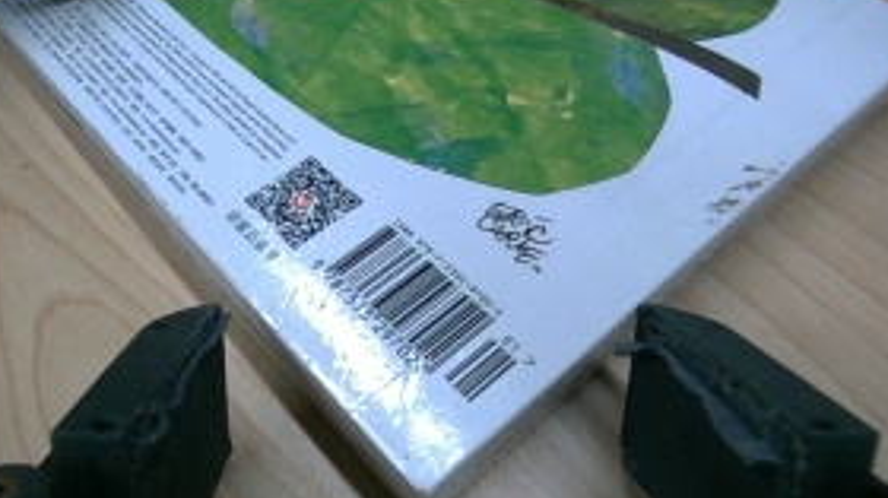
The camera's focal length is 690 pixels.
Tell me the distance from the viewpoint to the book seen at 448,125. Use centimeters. about 10.5 cm
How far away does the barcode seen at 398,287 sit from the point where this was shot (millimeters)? about 92 mm
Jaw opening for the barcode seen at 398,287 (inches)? about 0.4 in
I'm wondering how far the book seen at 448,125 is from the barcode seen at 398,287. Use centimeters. about 2.9 cm
